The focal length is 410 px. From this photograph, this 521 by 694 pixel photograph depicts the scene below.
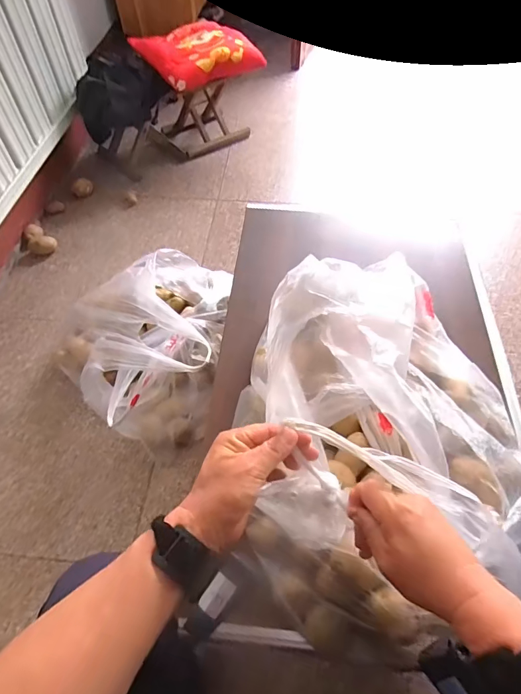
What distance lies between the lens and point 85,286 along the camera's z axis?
1242mm

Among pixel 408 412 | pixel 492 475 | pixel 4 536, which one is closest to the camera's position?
pixel 408 412

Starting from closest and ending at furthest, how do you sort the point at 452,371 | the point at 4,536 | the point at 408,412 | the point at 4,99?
the point at 408,412 → the point at 452,371 → the point at 4,536 → the point at 4,99

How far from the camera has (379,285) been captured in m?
0.533

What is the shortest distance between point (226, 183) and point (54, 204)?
2.027 feet

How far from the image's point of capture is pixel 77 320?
3.561 ft

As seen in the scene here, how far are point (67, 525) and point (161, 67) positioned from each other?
145.0cm

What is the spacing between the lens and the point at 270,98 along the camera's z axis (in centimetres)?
190.4

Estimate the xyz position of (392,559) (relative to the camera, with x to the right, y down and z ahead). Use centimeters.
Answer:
(11.3, 18.3, 34.9)

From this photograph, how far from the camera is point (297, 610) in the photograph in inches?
19.77

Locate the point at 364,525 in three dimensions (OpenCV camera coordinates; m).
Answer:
(0.099, 0.170, 0.388)

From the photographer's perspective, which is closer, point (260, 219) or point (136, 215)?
point (260, 219)

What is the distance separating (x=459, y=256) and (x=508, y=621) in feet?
2.708

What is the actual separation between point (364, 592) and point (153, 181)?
1.498 m

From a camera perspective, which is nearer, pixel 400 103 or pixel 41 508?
pixel 41 508

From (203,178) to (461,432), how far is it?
1.366 m

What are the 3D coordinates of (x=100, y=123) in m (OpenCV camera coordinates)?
(-0.541, -0.755, 1.377)

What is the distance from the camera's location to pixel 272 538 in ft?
1.833

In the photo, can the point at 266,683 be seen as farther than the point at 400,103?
No

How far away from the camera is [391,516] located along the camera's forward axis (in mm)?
364

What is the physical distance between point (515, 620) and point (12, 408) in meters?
1.069

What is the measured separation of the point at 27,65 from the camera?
4.046 ft

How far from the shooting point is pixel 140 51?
143.6 cm
